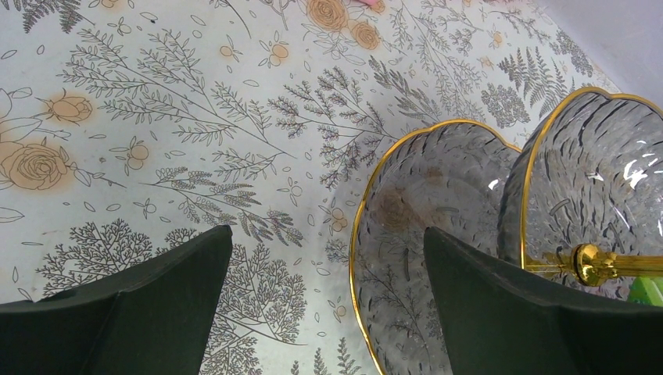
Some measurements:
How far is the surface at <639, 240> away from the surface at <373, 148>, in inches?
~7.6 in
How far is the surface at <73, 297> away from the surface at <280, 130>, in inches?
~7.7 in
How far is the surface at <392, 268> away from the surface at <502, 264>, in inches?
~6.9 in
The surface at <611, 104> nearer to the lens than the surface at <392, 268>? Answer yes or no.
Yes
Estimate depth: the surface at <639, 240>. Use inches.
~8.6 in
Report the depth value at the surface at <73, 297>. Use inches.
~2.9 in
